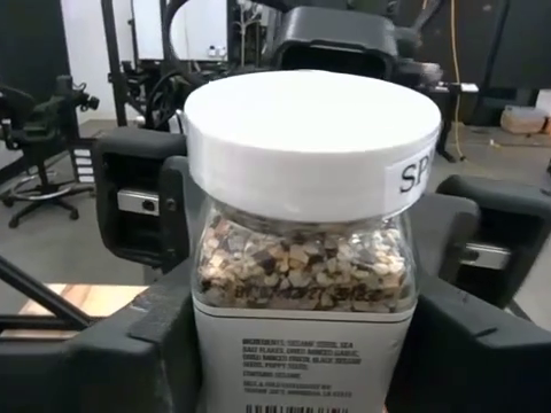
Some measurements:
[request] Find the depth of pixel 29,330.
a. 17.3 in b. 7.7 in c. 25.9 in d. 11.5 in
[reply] c.
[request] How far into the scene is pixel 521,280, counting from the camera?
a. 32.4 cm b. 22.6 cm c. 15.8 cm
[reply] c.
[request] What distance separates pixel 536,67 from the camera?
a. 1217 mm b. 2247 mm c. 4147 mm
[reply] c.
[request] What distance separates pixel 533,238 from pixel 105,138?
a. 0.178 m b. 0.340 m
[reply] a.
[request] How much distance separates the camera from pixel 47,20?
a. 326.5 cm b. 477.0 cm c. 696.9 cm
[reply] a.
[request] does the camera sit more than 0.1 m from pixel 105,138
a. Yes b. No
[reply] a.
